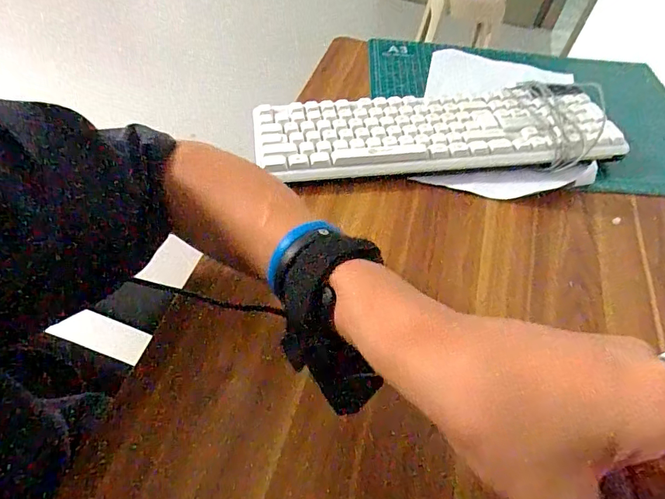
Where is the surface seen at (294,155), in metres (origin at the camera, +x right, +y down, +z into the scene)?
(-0.041, -0.100, 0.451)

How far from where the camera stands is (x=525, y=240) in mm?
445

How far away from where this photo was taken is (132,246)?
0.296m

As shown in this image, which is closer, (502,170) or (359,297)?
(359,297)

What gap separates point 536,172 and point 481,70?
0.760 feet

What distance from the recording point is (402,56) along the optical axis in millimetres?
620

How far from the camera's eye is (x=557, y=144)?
487 mm

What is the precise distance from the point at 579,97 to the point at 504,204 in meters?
0.210

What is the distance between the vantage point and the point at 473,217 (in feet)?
1.475

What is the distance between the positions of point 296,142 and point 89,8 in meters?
0.213

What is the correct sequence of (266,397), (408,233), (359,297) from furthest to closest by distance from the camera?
(408,233), (266,397), (359,297)

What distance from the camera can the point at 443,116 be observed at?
0.502m

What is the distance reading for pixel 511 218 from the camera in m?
0.455

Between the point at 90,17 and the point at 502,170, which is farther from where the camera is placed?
the point at 502,170

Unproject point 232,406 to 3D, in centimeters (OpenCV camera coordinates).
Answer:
(-7.7, 12.1, 32.5)

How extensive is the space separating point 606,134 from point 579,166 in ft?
0.221

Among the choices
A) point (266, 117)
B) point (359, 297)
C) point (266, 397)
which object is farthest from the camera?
point (266, 117)

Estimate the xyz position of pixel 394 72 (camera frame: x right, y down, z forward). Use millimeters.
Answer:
(88, -250, 597)

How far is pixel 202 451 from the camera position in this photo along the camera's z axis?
0.312 metres

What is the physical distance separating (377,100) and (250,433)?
39.6cm

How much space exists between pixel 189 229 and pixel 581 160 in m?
0.428

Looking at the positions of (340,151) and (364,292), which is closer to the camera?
(364,292)

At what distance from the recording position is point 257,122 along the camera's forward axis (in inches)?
19.06
